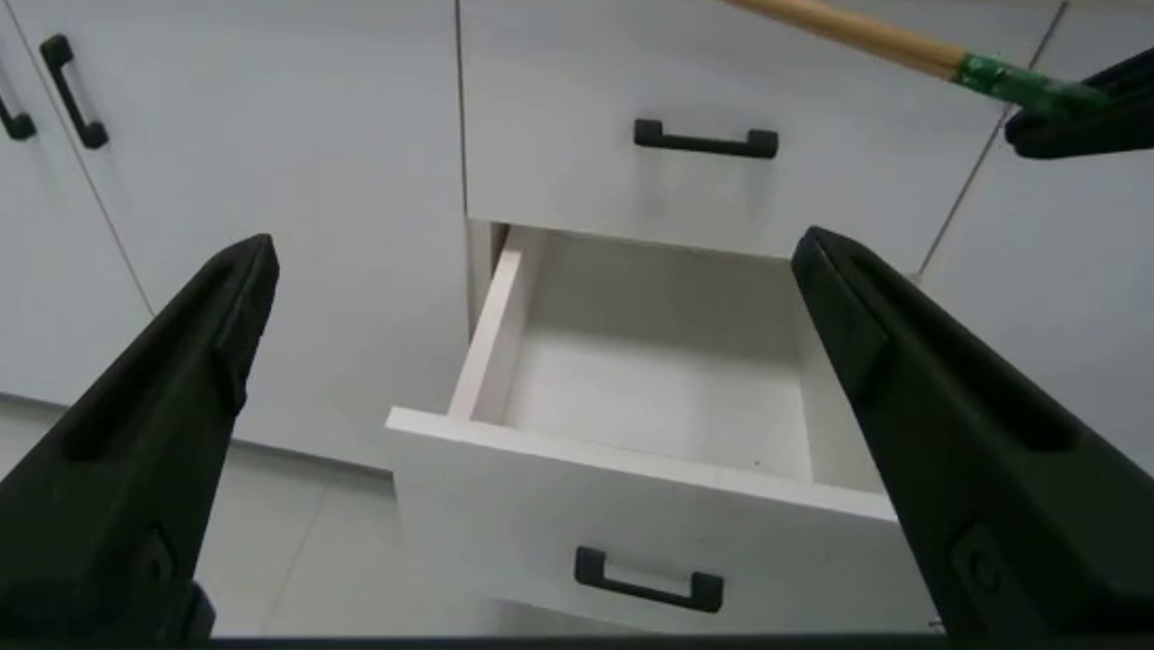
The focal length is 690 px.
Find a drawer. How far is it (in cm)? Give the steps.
Position in the image: (593, 55)
Endpoints: (466, 88), (979, 152)
Apparent size = sqrt((979 - 466)**2 + (152 - 88)**2) = 517 px
True size ~ 36.7 cm
Depth = focal length * true size / apparent size = 690 * 36.7 / 517 = 49.0 cm
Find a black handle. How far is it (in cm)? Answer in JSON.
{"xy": [57, 53], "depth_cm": 56.9}
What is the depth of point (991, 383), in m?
0.091
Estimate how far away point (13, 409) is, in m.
1.081
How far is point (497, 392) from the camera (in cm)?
61.1
